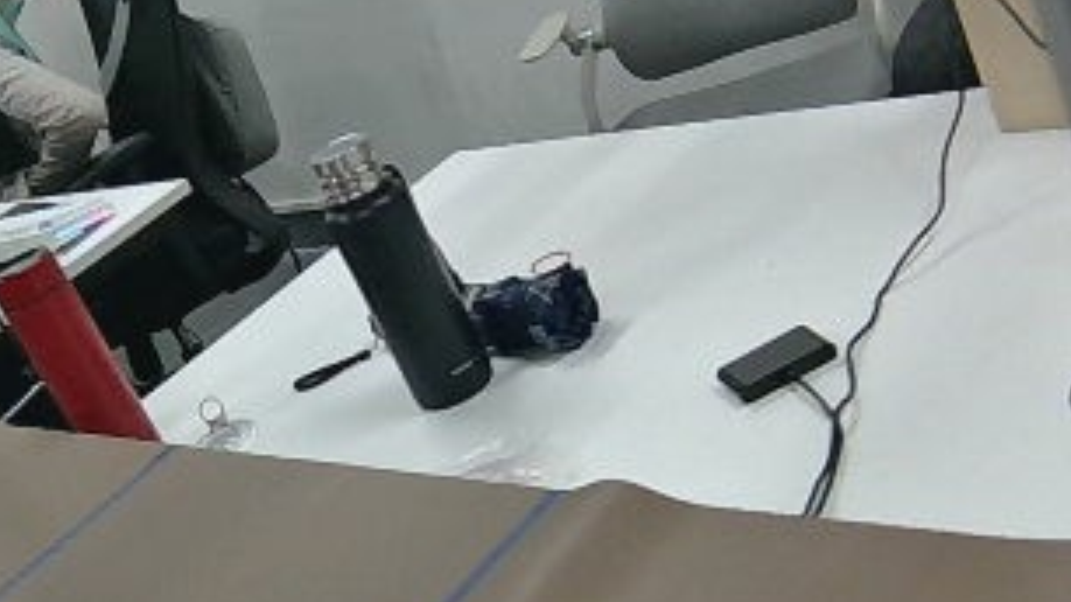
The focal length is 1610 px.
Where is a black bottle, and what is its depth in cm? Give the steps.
Position in the image: (421, 320)
Edges: (334, 141), (462, 398)
Apparent span = sqrt((462 - 334)^2 + (398 - 141)^2) = 287 px
Real span ≈ 22.9 cm
Distance = focal length * real span / apparent span = 1610 * 22.9 / 287 = 128.5 cm
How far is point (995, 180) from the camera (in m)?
1.196
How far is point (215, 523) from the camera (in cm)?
104.2
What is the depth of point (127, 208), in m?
2.355
